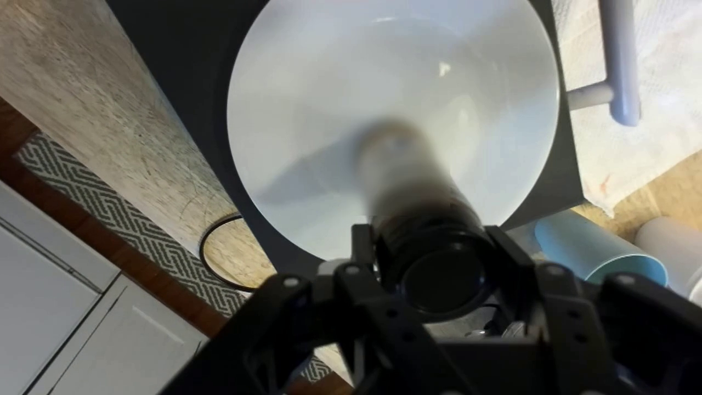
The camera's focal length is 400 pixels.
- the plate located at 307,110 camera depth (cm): 20.9
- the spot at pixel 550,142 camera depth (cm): 21.9
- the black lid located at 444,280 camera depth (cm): 14.5
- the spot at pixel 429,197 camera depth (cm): 16.1
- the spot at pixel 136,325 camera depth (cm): 137.7
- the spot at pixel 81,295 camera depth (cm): 126.5
